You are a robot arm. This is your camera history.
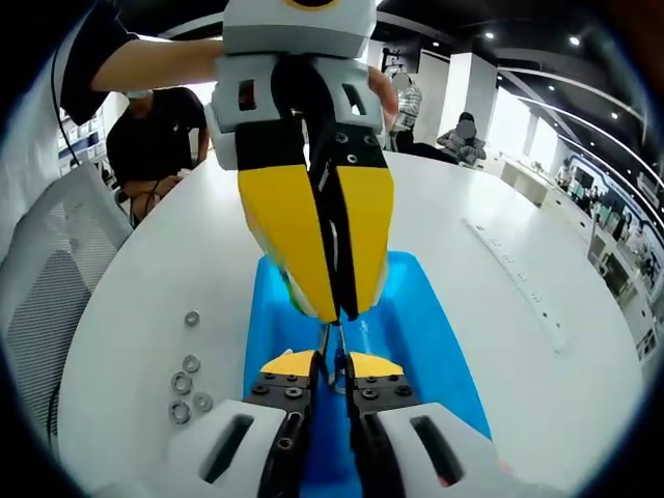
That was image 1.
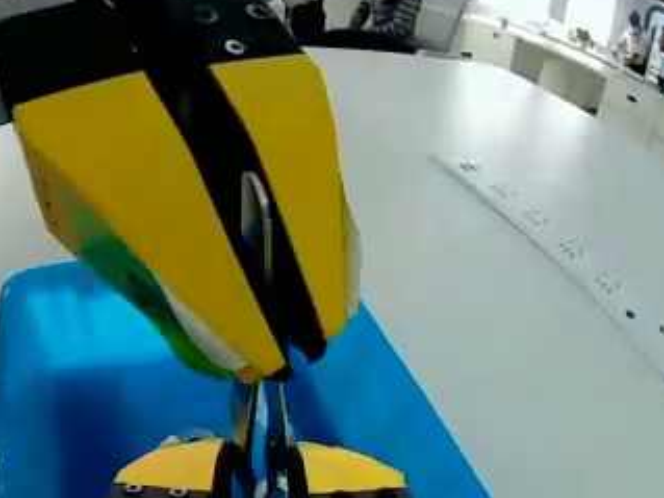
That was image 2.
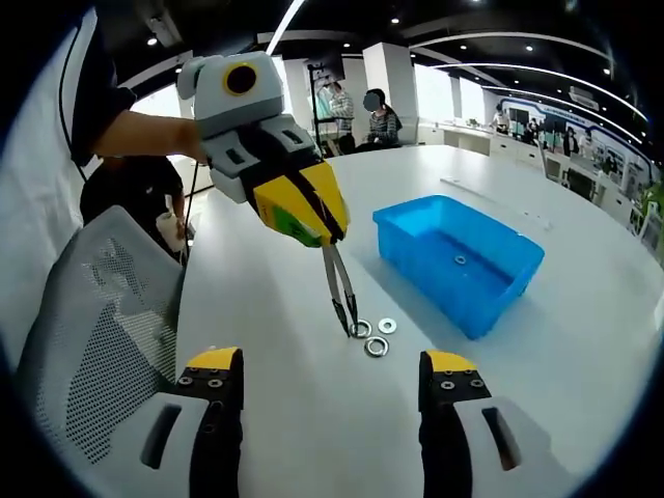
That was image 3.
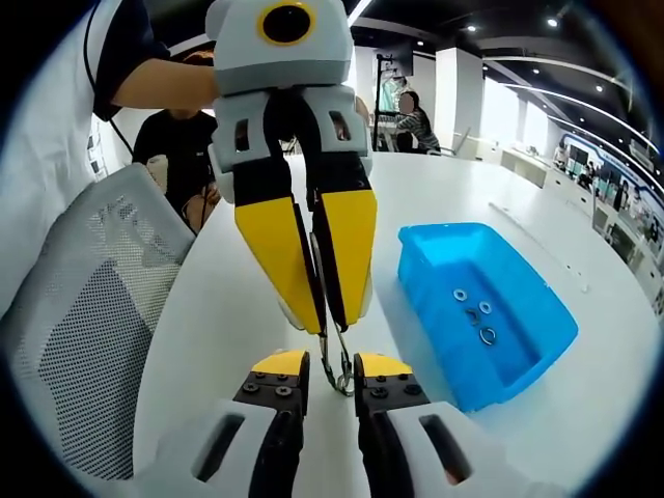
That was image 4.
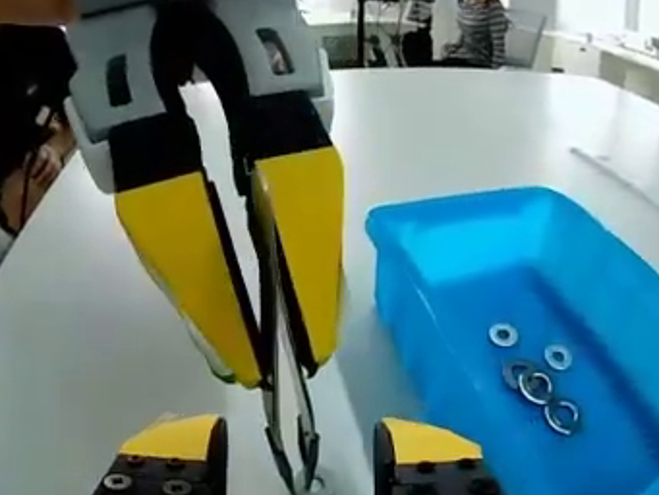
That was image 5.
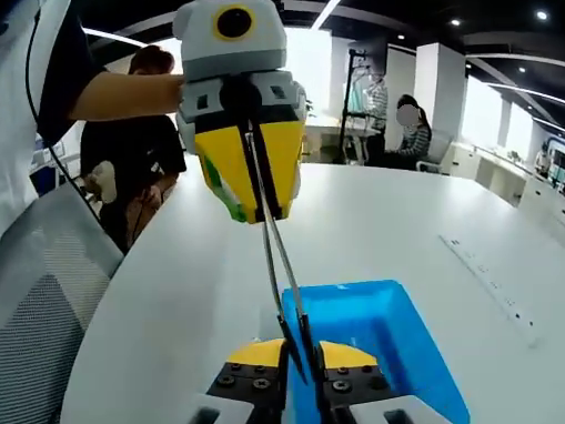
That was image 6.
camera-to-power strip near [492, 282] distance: 258 millimetres
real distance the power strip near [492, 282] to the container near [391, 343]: 246 millimetres
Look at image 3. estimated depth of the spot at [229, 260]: 292 millimetres
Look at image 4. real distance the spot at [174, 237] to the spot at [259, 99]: 259 millimetres
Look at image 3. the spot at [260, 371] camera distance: 152 millimetres
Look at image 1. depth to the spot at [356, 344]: 162 millimetres
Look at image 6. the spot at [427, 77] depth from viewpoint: 2978 millimetres
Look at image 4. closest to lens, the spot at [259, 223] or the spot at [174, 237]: the spot at [259, 223]
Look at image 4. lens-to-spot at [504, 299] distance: 177 millimetres
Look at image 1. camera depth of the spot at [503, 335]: 171 millimetres
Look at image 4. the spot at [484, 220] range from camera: 327 millimetres
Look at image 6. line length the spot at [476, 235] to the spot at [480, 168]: 2707 millimetres
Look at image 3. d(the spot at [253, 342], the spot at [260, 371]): 31 millimetres
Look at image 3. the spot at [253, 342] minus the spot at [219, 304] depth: -44 millimetres
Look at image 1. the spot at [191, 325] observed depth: 155 millimetres
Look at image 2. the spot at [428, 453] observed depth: 119 millimetres
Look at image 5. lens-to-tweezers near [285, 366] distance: 83 millimetres
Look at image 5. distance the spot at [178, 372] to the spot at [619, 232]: 325 millimetres
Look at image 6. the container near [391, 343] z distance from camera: 191 millimetres
